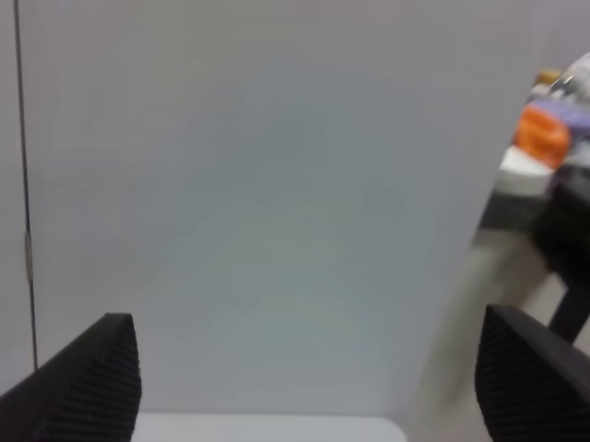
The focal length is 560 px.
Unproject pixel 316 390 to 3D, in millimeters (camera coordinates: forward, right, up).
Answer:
(607, 21, -182)

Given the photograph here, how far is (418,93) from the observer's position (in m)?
0.45

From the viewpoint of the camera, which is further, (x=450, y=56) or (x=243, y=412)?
(x=243, y=412)

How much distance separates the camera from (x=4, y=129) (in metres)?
0.43

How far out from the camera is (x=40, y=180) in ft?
1.49

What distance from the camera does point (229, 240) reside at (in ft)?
1.65

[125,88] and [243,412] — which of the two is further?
[243,412]

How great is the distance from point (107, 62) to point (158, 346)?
0.28 m

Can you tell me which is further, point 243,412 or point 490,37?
point 243,412

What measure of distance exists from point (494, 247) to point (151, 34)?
0.39m

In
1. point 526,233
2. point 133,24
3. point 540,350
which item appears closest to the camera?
point 540,350

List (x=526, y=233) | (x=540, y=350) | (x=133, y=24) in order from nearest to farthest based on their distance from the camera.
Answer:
(x=540, y=350) → (x=133, y=24) → (x=526, y=233)

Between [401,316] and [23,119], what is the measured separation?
1.257 feet

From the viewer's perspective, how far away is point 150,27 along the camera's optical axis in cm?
40.3

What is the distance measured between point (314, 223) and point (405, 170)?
92mm

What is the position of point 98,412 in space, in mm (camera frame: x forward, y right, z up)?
(94, -33, -32)

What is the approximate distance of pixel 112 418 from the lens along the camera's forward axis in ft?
0.33

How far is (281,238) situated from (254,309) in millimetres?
85

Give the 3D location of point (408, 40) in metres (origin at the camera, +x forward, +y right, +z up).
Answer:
(0.430, 0.085, 0.138)

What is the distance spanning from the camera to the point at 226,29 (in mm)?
410

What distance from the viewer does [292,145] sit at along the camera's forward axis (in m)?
0.46

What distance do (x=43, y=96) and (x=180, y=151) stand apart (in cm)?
10.6

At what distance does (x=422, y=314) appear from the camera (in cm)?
57.0
